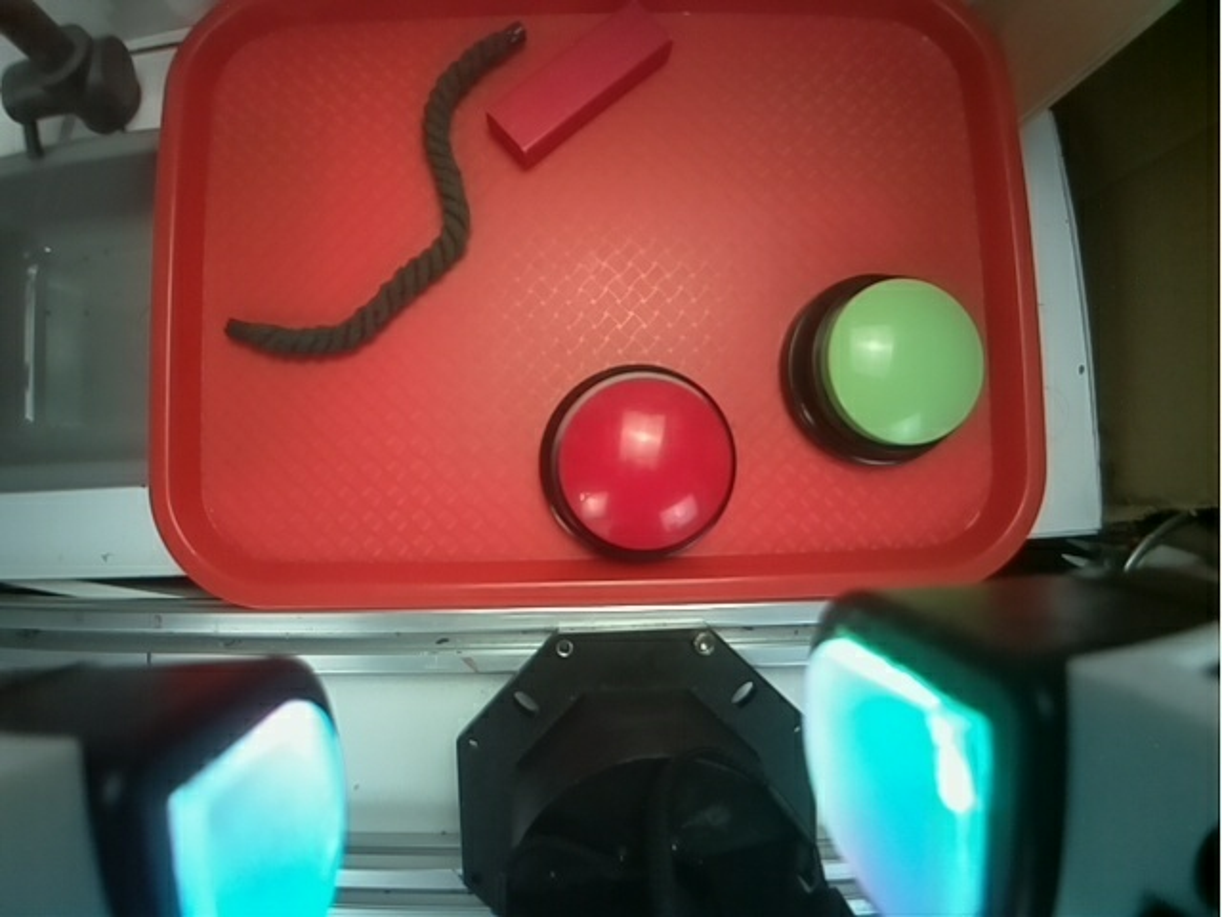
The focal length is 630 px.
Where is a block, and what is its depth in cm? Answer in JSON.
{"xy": [577, 83], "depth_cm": 29.0}
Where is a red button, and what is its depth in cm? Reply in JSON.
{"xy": [636, 459], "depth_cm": 26.3}
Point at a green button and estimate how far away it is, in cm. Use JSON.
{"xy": [898, 360], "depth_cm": 26.2}
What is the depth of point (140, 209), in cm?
29.4
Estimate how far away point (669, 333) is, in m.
0.296
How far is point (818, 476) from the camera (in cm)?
29.5
